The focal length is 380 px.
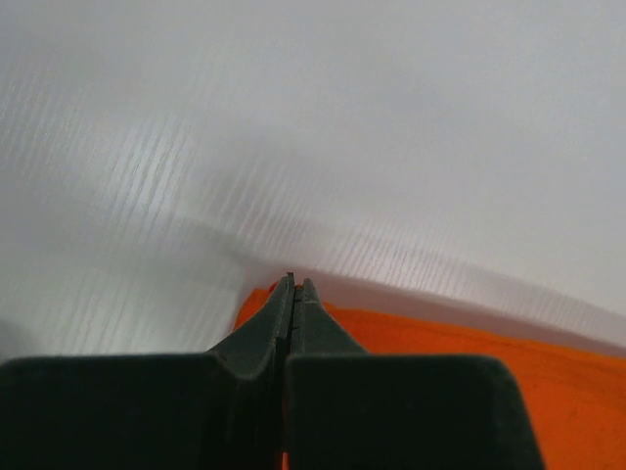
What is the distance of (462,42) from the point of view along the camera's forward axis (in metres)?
0.207

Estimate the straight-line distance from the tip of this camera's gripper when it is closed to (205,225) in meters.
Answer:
0.065

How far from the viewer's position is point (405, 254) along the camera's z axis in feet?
0.696

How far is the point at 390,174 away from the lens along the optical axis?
206 mm

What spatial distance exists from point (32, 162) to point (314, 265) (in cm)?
13.7

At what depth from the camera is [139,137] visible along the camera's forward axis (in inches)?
6.90

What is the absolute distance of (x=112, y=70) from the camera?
0.557ft

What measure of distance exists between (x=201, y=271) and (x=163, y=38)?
10.9 centimetres

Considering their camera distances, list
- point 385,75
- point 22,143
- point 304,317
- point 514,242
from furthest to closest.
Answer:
point 514,242 > point 385,75 > point 22,143 > point 304,317

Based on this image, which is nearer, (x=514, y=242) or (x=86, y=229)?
(x=86, y=229)

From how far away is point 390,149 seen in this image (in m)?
0.204

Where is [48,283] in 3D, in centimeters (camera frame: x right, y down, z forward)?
(-12.2, 2.0, 17.2)

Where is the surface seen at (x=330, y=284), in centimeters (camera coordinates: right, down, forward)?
(0.8, 2.4, 20.4)

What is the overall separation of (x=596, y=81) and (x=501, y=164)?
0.082 metres

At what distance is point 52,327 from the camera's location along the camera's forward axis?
17.5 cm

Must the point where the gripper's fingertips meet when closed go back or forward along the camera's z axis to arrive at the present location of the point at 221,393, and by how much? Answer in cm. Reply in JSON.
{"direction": "back", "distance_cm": 10.6}

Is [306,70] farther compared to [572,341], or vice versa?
[572,341]

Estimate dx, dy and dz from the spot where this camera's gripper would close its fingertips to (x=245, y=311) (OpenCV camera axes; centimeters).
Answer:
(-2.9, 1.8, 4.5)

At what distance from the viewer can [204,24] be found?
17.7cm

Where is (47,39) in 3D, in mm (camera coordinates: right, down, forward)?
(-115, -86, 163)

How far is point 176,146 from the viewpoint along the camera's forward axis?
17.9 cm

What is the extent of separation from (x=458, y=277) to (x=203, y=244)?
143mm

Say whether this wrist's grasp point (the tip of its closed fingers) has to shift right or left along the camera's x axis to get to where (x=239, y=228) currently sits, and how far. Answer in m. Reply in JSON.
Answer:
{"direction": "left", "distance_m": 0.031}

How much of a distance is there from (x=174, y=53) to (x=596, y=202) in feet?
0.849

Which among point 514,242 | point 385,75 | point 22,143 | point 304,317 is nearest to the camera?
point 304,317

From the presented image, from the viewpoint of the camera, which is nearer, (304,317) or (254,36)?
(304,317)

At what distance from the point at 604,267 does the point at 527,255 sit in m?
0.062
